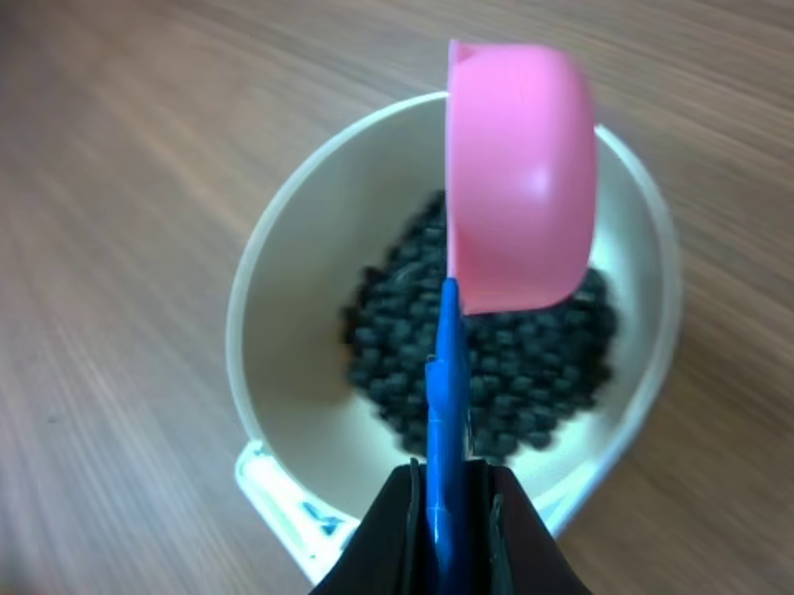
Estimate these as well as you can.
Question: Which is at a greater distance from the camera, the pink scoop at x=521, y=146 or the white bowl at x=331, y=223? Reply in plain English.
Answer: Between the pink scoop at x=521, y=146 and the white bowl at x=331, y=223, the greater distance from the camera belongs to the white bowl.

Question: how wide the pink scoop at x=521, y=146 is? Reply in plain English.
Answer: Width-wise, the pink scoop at x=521, y=146 comes in at 3.4 cm.

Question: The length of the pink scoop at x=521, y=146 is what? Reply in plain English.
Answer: Measured end to end, the pink scoop at x=521, y=146 is approximately 6.5 cm.

